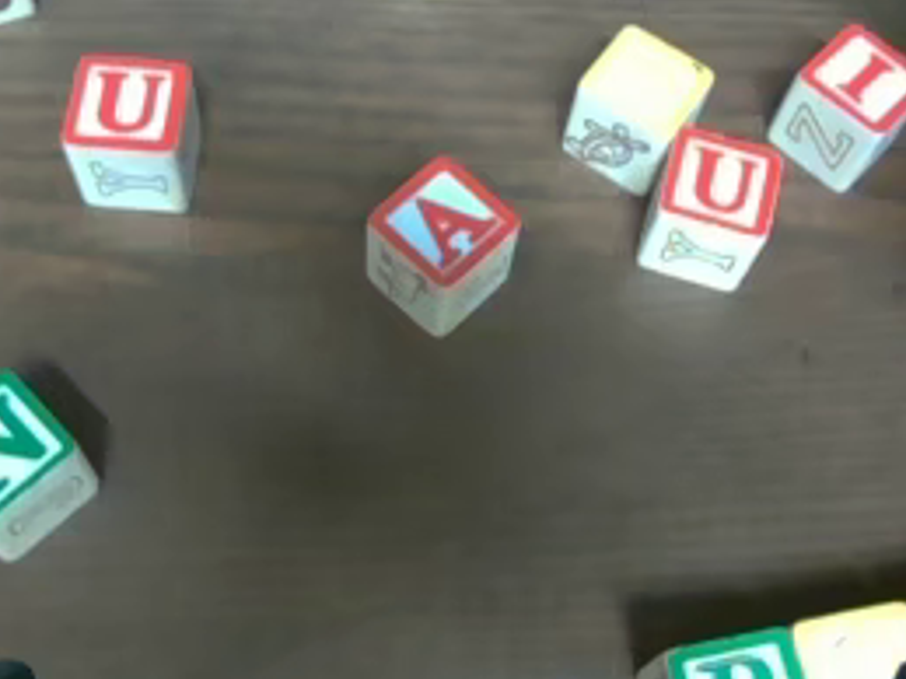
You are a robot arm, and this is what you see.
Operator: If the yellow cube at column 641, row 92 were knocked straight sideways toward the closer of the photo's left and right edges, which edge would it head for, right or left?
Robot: right
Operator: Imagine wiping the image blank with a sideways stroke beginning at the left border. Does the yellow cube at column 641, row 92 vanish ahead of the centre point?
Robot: no
